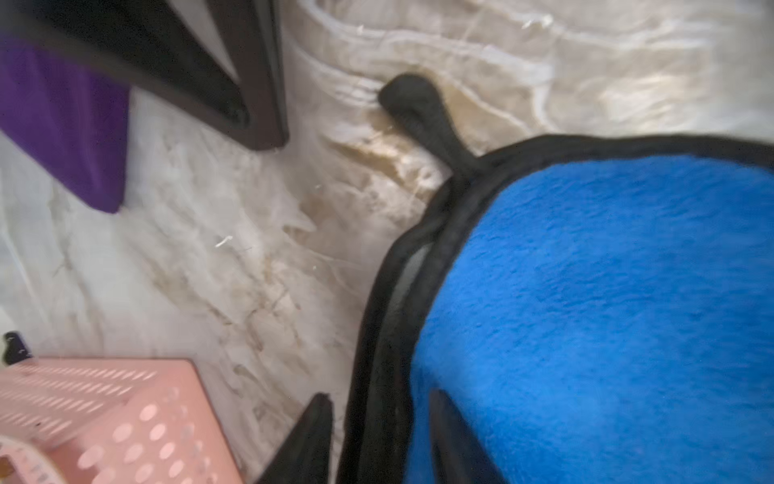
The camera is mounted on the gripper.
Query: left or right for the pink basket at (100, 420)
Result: left
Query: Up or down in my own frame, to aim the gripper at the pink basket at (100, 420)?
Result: down
